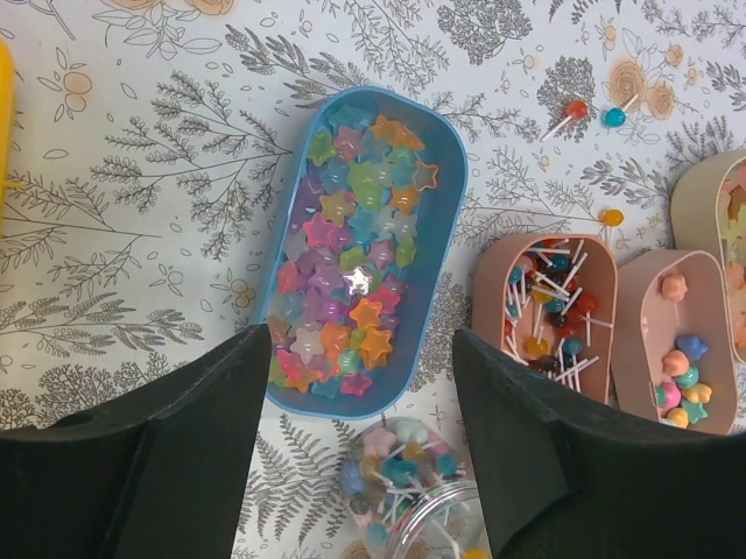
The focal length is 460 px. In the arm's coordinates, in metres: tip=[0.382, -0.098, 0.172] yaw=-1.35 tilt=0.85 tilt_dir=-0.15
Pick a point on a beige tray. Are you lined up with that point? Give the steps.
Beige tray: pixel (638, 354)
Going straight down, the gripper lands at: (276, 291)
Error right in the image ≈ 0.277 m
Error up in the image ≈ -0.058 m
Image right, in the arm's axes = (cos(yaw), sin(yaw)) = (cos(-1.35), sin(-1.35)) = (0.219, -0.976)
Image up, in the arm's axes = (-sin(yaw), cos(yaw)) = (0.976, 0.219)
Move = error right × image right + error up × image up = 0.277 × (0.219, -0.976) + (-0.058) × (0.976, 0.219) = (0.004, -0.283) m
New position = tip + move = (0.382, -0.098) + (0.004, -0.283) = (0.386, -0.381) m
Distance to move = √(0.004² + (-0.283)²) = 0.283 m
Lined up (within 0.02 m)? 0.283 ≥ 0.02, so no
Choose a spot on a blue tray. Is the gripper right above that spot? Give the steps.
Blue tray: pixel (438, 209)
Going straight down, the gripper lands at: (276, 291)
Error right in the image ≈ 0.104 m
Error up in the image ≈ 0.051 m
Image right, in the arm's axes = (cos(yaw), sin(yaw)) = (cos(-1.35), sin(-1.35)) = (0.219, -0.976)
Image up, in the arm's axes = (-sin(yaw), cos(yaw)) = (0.976, 0.219)
Move = error right × image right + error up × image up = 0.104 × (0.219, -0.976) + 0.051 × (0.976, 0.219) = (0.073, -0.090) m
New position = tip + move = (0.382, -0.098) + (0.073, -0.090) = (0.455, -0.188) m
Distance to move = √(0.073² + (-0.090)²) = 0.116 m
Lined up (within 0.02 m)? 0.116 ≥ 0.02, so no
